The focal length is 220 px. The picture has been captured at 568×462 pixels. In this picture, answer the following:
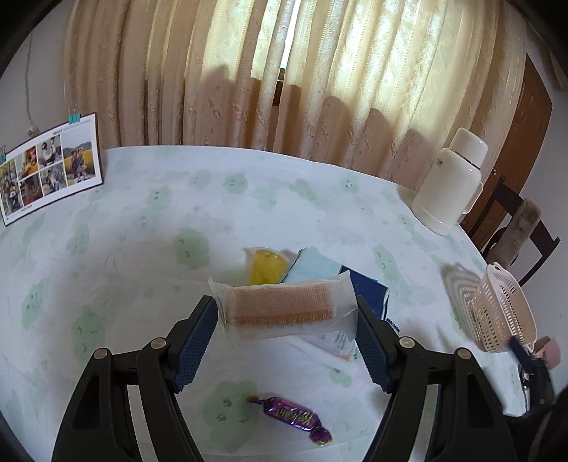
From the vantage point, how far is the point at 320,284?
107 mm

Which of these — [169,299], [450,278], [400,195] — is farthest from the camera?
[400,195]

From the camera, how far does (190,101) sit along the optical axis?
0.62 metres

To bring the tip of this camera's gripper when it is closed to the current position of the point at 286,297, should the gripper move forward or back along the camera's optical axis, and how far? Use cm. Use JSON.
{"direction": "back", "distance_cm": 2.8}

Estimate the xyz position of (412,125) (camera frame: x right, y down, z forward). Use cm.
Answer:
(62.4, -55.6, 80.5)

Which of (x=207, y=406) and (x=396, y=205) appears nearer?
(x=207, y=406)

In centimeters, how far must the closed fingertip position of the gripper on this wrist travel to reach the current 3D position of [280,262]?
9.2

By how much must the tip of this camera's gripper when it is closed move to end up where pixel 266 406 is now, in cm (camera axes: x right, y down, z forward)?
(-1.3, 9.6, 0.7)

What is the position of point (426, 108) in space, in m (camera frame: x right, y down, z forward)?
(0.684, -0.632, 0.731)

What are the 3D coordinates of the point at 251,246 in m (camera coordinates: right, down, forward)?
(-0.039, 0.007, 0.272)

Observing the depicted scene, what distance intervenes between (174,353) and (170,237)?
221 millimetres

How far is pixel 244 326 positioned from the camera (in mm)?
93

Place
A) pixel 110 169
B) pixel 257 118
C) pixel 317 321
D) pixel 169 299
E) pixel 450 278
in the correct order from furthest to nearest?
pixel 257 118, pixel 110 169, pixel 450 278, pixel 169 299, pixel 317 321

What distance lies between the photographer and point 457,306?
0.26 m

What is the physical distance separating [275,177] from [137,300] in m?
0.32

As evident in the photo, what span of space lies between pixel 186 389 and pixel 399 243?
14.59 inches

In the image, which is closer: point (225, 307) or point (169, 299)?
point (225, 307)

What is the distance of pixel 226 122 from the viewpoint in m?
0.76

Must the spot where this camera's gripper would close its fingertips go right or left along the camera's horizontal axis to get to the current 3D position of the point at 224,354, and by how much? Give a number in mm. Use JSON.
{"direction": "left", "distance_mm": 51}

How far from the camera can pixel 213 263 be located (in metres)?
0.24

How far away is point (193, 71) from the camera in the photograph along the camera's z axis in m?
0.55

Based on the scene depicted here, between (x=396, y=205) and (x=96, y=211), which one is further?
(x=396, y=205)

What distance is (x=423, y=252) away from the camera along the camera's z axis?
345 millimetres

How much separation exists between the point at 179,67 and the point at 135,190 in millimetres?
588

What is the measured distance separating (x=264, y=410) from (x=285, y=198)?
309mm

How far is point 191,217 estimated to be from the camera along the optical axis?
0.943 feet

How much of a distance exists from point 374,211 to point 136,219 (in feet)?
1.36
